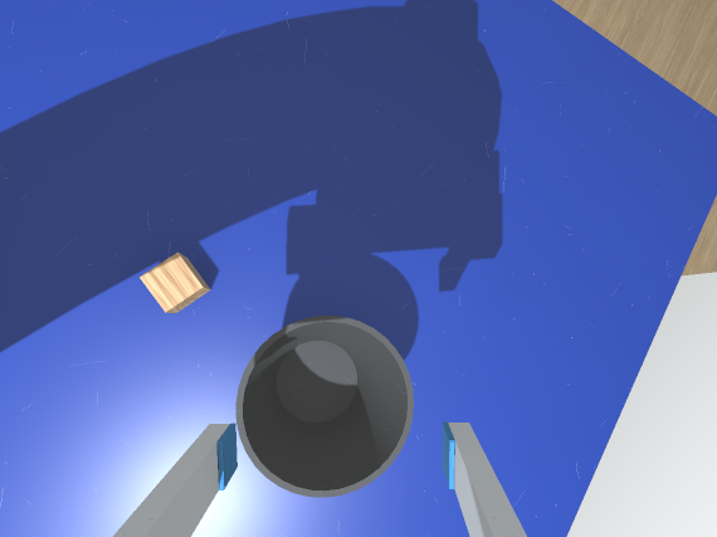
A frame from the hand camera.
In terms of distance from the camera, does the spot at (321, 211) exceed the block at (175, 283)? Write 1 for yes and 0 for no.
1
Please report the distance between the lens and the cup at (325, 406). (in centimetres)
It's 28.3 cm away.
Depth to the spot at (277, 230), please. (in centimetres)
29.6 cm.
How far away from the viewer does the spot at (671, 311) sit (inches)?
Somewhere near 23.7 in.
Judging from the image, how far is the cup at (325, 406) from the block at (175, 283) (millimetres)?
Roughly 119 mm.
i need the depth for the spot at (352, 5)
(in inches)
Roughly 12.7 in from the viewpoint.
